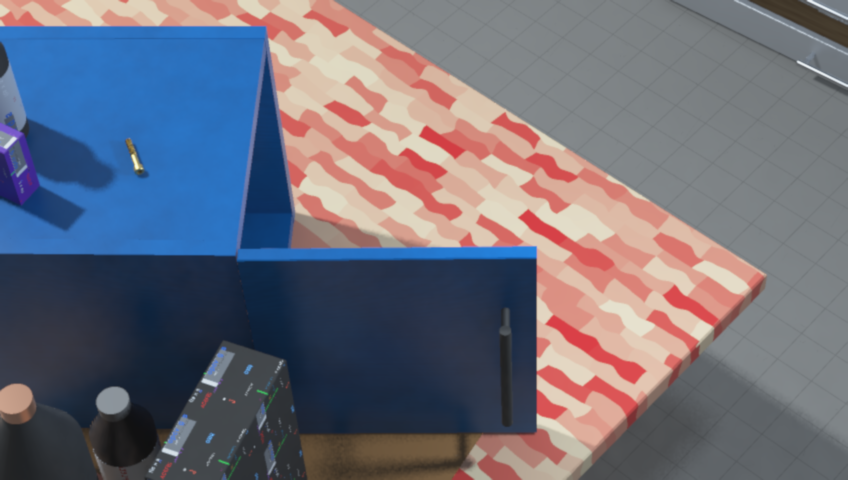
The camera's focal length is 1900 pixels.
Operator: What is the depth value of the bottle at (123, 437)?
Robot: 5.8 feet.
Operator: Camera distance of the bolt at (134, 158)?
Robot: 5.8 feet.
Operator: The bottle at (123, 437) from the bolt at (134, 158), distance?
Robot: 0.9 feet.
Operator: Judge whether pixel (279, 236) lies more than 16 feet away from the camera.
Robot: Nope.
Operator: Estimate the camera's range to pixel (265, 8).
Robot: 7.6 feet.
